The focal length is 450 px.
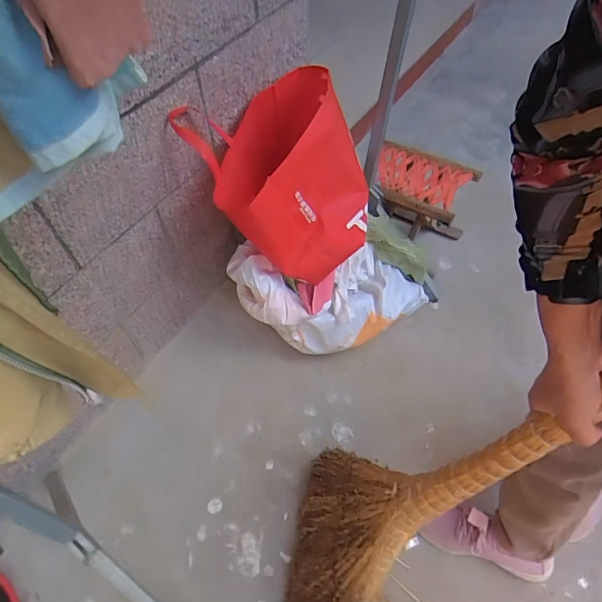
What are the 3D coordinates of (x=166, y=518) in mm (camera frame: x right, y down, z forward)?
(-283, 452, 943)

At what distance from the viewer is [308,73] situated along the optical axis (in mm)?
1033

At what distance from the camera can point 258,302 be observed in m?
0.984

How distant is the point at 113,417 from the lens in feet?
3.407

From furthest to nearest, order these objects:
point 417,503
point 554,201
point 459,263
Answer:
point 459,263 → point 417,503 → point 554,201

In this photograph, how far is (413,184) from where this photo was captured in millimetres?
1161

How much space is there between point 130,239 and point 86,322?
191 mm

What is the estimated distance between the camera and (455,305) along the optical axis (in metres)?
1.212

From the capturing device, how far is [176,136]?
2.871 feet

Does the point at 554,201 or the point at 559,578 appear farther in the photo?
the point at 559,578

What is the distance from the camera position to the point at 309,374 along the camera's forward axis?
114.9 cm

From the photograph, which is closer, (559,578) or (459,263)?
(559,578)

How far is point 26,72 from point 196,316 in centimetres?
97.0

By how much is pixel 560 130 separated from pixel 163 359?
99.7 centimetres

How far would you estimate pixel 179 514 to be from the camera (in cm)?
95.0

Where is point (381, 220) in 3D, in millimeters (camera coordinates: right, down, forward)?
(201, -205, 1160)

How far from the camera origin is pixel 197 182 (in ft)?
3.252

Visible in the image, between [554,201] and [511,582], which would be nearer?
[554,201]

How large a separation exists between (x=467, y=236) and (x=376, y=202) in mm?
363

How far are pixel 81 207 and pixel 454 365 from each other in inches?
36.83

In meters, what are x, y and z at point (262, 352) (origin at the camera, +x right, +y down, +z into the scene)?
(-0.102, 0.133, 1.180)

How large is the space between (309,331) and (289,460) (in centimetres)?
28.9

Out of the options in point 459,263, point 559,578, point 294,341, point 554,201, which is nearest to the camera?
point 554,201
